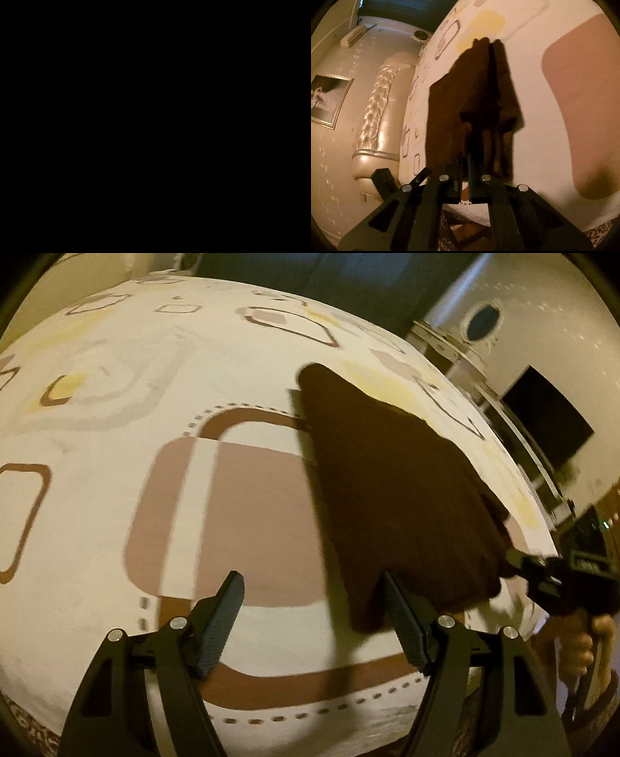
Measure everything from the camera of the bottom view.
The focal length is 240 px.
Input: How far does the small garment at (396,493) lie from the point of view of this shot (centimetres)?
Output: 16.5
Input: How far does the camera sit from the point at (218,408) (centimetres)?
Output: 18.9
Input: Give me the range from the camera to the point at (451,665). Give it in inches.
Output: 2.0
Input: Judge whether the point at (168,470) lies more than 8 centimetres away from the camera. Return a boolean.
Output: True
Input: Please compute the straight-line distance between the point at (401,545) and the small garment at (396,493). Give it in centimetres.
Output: 4.1
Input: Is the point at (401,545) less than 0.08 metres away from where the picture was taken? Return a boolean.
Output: False
